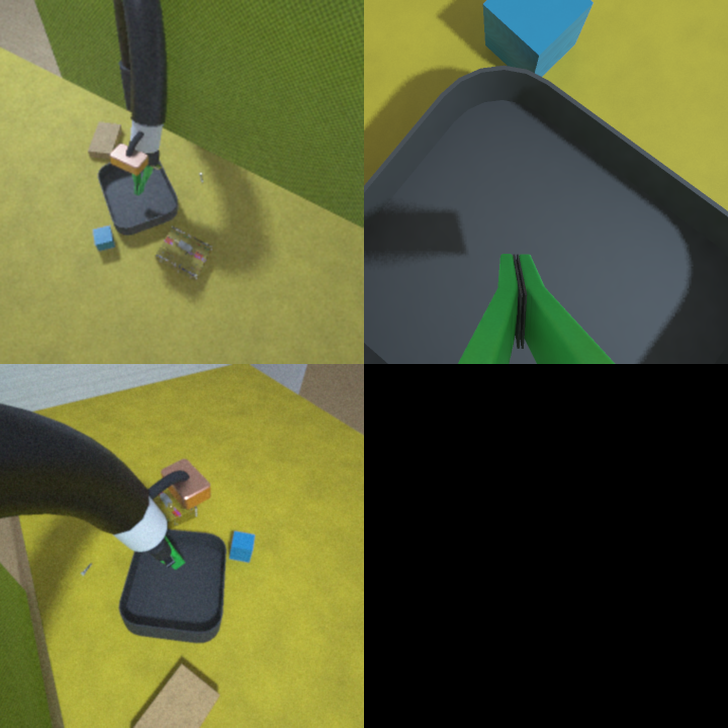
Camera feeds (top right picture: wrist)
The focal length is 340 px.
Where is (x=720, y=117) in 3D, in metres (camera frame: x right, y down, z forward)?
(0.099, -0.038, 0.216)

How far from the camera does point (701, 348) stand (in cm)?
19.4

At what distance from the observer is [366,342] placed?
0.548ft

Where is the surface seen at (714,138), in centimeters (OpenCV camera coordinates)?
(9.5, -2.6, 21.4)

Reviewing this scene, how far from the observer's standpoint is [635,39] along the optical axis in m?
0.21

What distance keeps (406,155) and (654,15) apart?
6.73 inches

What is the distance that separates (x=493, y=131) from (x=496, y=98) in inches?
0.76

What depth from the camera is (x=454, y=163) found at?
0.610 ft

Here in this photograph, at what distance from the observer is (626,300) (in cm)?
19.1

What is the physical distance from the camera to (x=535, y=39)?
0.17m

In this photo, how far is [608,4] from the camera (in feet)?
0.71

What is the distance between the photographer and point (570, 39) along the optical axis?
0.19 metres

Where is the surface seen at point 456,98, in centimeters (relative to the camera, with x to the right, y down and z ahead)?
(-4.5, -4.2, 16.5)

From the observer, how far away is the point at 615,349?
0.19 metres
